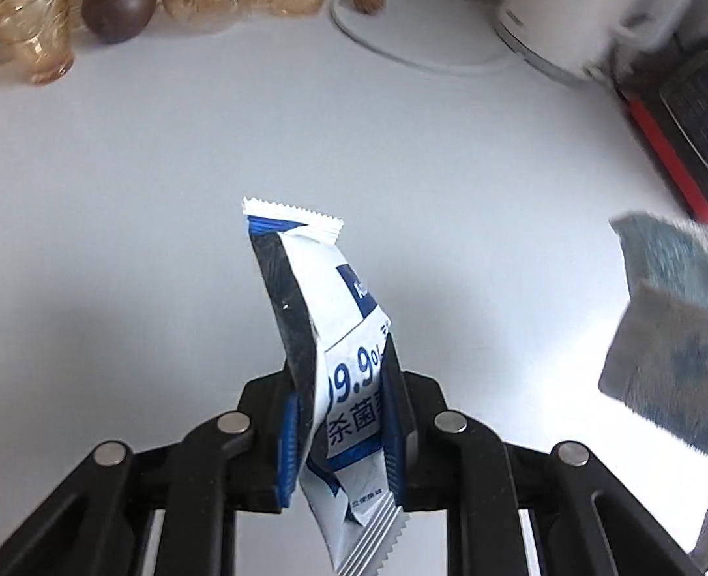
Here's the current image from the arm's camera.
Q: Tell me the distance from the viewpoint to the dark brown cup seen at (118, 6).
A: 23.6 cm
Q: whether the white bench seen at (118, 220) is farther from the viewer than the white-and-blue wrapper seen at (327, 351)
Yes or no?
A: yes
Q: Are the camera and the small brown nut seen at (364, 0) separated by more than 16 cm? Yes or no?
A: yes
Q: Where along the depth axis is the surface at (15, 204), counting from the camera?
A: 20.2 cm
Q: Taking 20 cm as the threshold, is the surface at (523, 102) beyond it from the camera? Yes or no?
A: yes
